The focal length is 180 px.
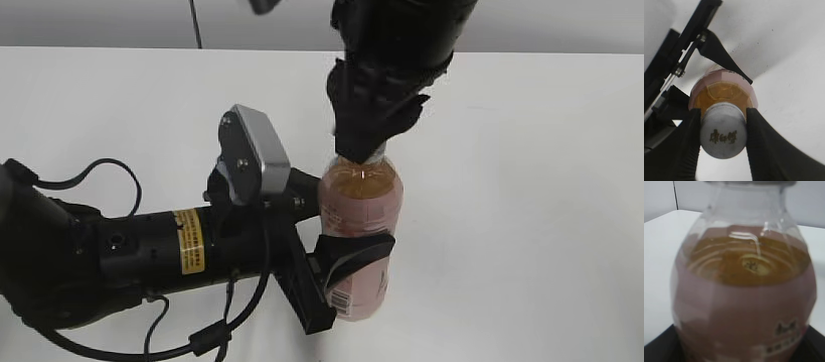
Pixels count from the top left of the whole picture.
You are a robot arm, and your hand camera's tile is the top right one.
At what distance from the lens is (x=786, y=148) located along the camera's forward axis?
7.7 centimetres

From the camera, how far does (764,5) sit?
30.1 centimetres

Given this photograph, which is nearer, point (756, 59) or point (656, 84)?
point (656, 84)

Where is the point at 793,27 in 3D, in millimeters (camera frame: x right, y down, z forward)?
(98, -106, 312)

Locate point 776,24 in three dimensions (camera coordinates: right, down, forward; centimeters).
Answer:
(6.9, -11.0, 30.9)

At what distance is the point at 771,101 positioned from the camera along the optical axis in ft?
1.108

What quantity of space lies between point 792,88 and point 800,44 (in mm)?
76

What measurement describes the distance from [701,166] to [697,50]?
216mm

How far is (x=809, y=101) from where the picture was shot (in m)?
0.344

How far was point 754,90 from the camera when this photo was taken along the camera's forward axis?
0.331m

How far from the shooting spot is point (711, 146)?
0.107 m

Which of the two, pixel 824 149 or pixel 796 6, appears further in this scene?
pixel 824 149

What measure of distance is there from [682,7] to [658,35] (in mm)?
227

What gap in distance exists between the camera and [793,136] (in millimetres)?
357

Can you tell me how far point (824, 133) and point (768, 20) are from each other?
0.232 m

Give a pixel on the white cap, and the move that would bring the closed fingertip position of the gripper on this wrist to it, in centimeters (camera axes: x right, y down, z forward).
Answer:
(723, 130), offset (0.0, 0.2, -1.6)

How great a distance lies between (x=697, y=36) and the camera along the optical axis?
0.170 meters

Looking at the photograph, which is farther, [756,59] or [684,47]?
[756,59]
